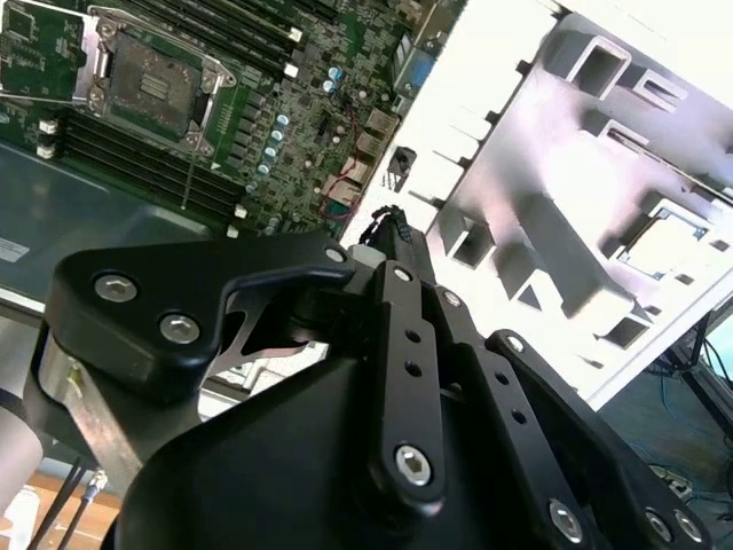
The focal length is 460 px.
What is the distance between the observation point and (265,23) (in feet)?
0.973

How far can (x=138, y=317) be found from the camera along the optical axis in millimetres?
73

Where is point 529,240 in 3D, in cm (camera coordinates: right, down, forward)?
(13.1, -2.5, 35.9)

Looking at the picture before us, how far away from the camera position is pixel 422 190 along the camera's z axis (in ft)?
1.236

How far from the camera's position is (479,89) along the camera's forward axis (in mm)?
334

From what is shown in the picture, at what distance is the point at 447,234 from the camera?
376 millimetres

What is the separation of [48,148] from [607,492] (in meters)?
0.395

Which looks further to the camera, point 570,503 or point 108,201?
point 108,201

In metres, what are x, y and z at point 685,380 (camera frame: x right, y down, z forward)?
(0.784, 0.268, 1.098)

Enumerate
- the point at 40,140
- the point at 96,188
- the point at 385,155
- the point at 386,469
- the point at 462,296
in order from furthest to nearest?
1. the point at 462,296
2. the point at 96,188
3. the point at 40,140
4. the point at 385,155
5. the point at 386,469

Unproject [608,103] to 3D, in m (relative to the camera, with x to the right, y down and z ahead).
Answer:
(0.179, -0.123, 0.329)

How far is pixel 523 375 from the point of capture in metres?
0.112

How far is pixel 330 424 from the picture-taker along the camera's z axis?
7.4 cm

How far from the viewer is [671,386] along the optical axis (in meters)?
1.591

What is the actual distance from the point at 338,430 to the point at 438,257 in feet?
1.129

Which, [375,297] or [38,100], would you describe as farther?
[38,100]

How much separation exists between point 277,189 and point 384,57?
127 mm

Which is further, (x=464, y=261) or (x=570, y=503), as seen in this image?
(x=464, y=261)

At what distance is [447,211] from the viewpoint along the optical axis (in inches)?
14.99

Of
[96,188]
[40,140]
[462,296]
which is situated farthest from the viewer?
[462,296]

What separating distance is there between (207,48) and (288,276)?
270mm

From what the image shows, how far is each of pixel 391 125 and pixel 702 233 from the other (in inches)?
10.73
